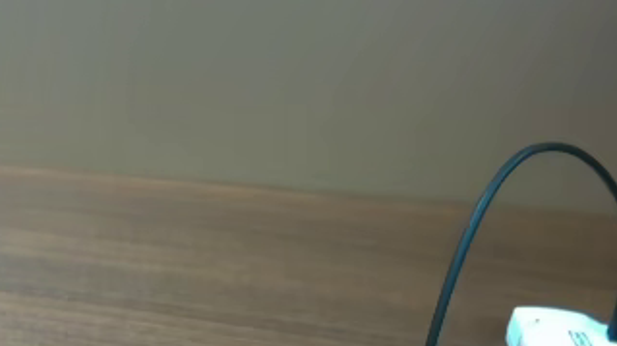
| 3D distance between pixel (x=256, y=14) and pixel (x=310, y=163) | 15 centimeters |
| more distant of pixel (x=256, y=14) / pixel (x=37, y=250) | Pixel (x=256, y=14) |
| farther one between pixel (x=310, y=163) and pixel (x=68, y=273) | Pixel (x=310, y=163) |
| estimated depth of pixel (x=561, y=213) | 62 centimeters |
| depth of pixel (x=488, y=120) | 60 centimeters |
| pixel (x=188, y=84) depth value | 59 centimeters |
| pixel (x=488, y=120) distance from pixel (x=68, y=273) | 39 centimeters |
